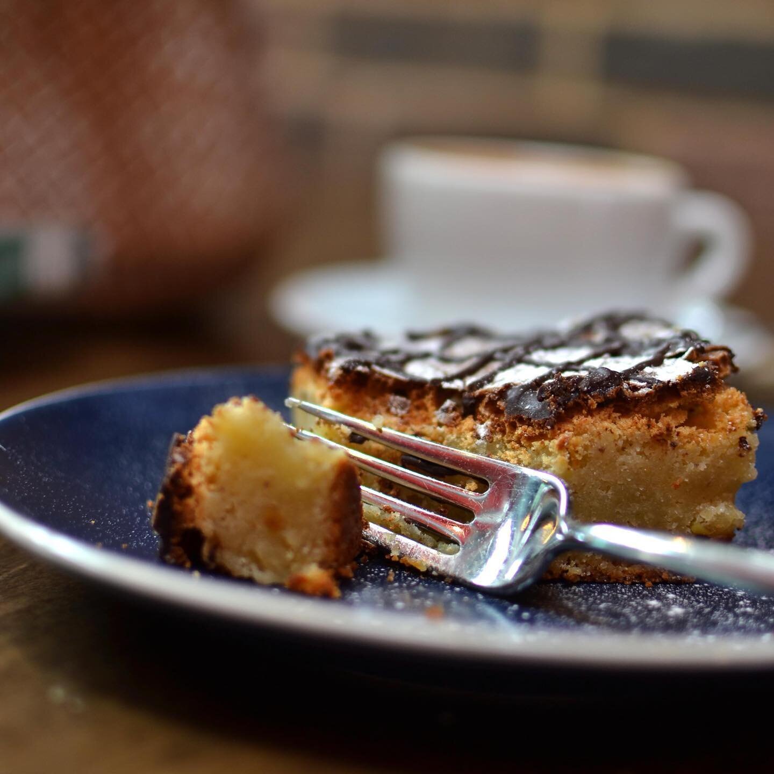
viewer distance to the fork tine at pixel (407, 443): 265 millimetres
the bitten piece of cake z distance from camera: 247 millimetres
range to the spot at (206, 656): 224 millimetres
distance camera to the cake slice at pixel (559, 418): 265 millimetres
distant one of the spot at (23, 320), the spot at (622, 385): the spot at (23, 320)
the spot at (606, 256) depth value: 441 millimetres
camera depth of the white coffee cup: 438 millimetres
